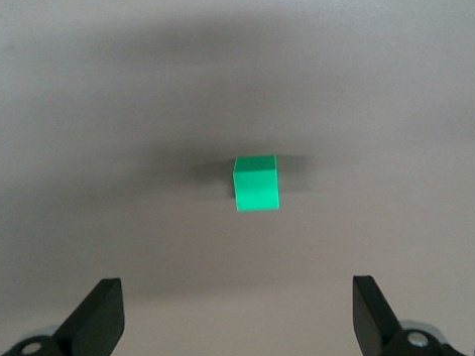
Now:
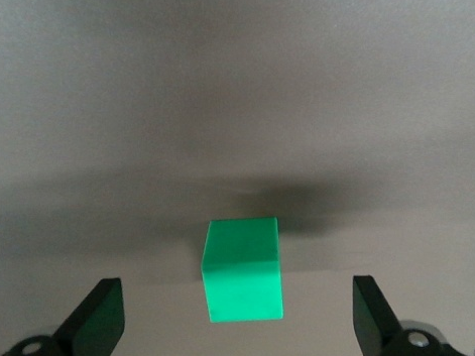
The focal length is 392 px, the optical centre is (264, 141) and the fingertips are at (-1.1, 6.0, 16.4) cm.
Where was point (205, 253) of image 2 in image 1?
[234, 169]
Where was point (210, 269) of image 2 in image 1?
[239, 172]
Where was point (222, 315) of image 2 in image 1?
[244, 205]
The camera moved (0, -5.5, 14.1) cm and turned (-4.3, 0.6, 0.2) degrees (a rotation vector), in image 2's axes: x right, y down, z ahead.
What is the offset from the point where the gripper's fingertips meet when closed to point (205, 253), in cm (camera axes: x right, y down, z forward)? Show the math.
Same point in image 1: (234, 169)
Lens distortion: small
Corrected for the turn = (234, 169) rotated by (4.3, -0.6, -0.2) degrees = (230, 140)
Shift in y = 140 − 253 = -113 px
Pixels from centre = 140 − 141 = -1 px
Depth = (focal length × move down − pixels from centre × move ahead) / shift = (392 × (-5.5) − (-1) × 14.1) / (-113) = (-2156 − (-14.1)) / (-113) = -2141.9 / (-113) = 19.0 cm
Right of the camera = (x − centre x) × depth / focal length = (205 − 264) × 19.0 / 392 = -2.9 cm
Down from the camera = (y − centre y) × depth / focal length = (253 − 141) × 19.0 / 392 = 5.4 cm
From the fingertips = (right, down, depth) − fingertips = (-2.9, 5.4, 19.0) − (-1.1, 6.0, 16.4) = (-1.8, -0.6, 2.6) cm
If I closed now, would that point be between the fingertips? no
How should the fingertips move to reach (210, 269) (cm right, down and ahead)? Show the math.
Same point in image 1: (239, 172)
Lens distortion: small
Corrected for the turn = (239, 172) rotated by (4.3, -0.6, -0.2) degrees = (235, 143)
Shift in y = 143 − 269 = -126 px
Pixels from centre = 143 − 141 = 2 px
Depth = (focal length × move down − pixels from centre × move ahead) / shift = (392 × (-5.5) − 2 × 14.1) / (-126) = (-2156 − 28.2) / (-126) = -2184.2 / (-126) = 17.3 cm
Right of the camera = (x − centre x) × depth / focal length = (210 − 264) × 17.3 / 392 = -2.4 cm
Down from the camera = (y − centre y) × depth / focal length = (269 − 141) × 17.3 / 392 = 5.6 cm
From the fingertips = (right, down, depth) − fingertips = (-2.4, 5.6, 17.3) − (-1.1, 6.0, 16.4) = (-1.3, -0.4, 0.9) cm
If I closed now, would that point be between the fingertips? maybe
